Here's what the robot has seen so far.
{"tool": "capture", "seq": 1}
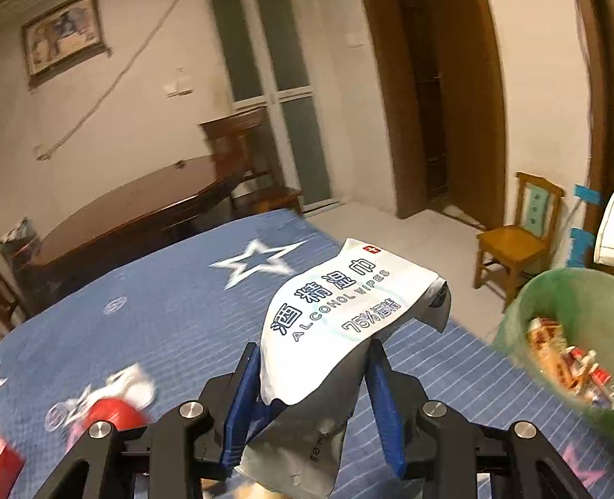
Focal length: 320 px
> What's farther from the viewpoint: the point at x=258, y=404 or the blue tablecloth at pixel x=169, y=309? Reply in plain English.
The blue tablecloth at pixel x=169, y=309 is further.
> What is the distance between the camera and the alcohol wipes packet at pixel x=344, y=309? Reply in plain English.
Around 10.5 centimeters.
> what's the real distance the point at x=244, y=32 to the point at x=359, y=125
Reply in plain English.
Best guess: 104.9 centimeters.
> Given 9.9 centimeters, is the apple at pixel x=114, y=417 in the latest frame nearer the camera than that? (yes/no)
no
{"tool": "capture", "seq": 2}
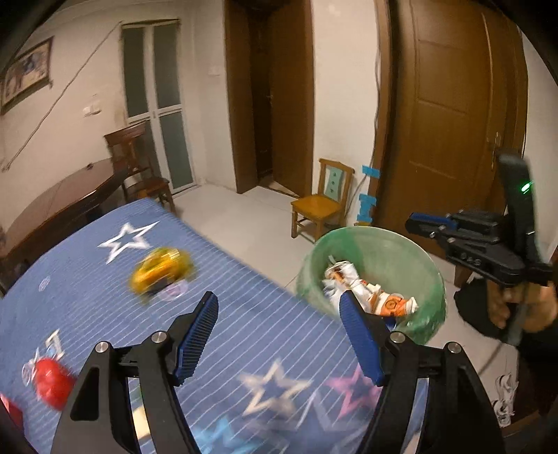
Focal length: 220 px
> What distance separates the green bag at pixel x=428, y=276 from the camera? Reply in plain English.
30.7 centimeters, roughly.
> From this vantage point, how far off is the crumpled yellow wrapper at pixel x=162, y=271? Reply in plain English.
26.1 centimeters, roughly.
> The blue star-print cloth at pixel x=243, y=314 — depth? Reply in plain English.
I'd estimate 23.7 centimeters.
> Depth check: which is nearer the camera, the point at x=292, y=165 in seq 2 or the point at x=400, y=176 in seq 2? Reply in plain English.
The point at x=400, y=176 in seq 2 is closest.
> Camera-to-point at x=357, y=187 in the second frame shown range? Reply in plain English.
122.3 centimeters from the camera.
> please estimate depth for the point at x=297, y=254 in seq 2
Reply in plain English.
The depth is 132.4 centimeters.
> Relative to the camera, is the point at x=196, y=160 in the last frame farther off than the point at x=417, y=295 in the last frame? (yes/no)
yes
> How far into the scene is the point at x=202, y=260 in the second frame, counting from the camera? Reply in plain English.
The point at x=202, y=260 in the second frame sits about 31.5 centimeters away.
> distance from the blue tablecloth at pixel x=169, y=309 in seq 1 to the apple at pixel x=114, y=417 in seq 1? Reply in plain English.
I'd say 24.0 centimeters.
